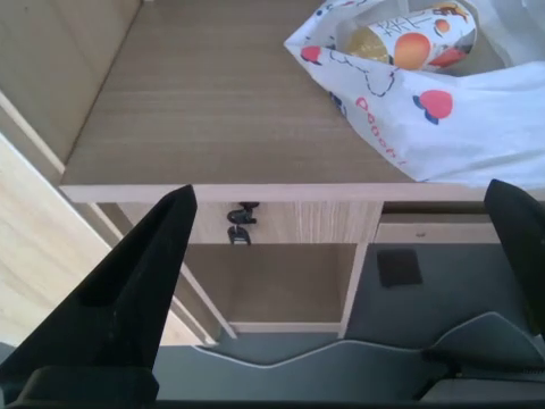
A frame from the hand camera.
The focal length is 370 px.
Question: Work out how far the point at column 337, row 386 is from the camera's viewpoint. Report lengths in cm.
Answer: Roughly 87.1 cm

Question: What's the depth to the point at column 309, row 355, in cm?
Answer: Roughly 91.8 cm

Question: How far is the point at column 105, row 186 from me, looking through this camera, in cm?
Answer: Roughly 37.4 cm

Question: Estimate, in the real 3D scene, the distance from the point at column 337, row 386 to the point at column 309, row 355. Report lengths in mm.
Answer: Roughly 99 mm

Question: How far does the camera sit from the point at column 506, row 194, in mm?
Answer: Roughly 111 mm

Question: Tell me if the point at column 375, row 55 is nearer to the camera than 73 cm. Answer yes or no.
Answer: Yes

